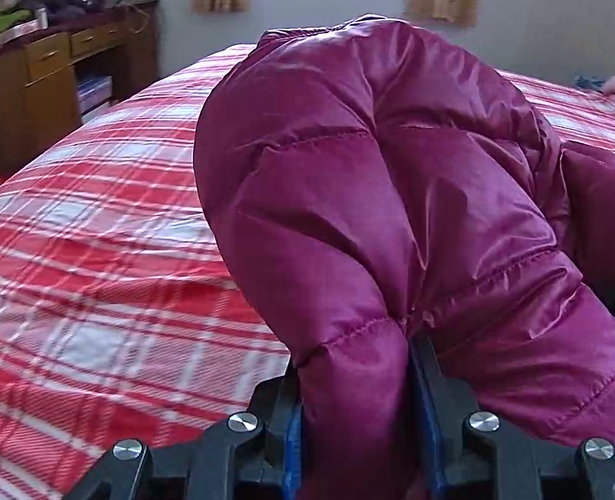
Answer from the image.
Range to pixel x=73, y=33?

54.4 inches.

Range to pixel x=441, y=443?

2.8 inches.

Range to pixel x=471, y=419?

2.9 inches.

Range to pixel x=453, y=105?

5.3 inches.

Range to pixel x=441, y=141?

5.0 inches.

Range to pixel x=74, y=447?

7.0 inches.

